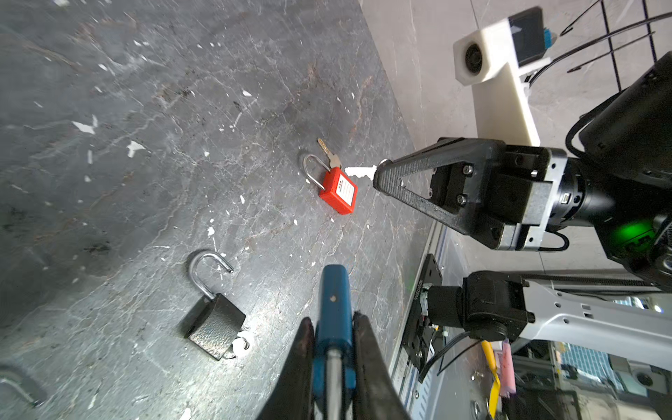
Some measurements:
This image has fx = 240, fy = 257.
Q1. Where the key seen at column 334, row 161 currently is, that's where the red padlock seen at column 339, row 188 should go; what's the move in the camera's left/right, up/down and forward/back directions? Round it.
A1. 1 cm left, 4 cm up and 3 cm forward.

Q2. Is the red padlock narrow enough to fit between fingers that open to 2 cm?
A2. Nope.

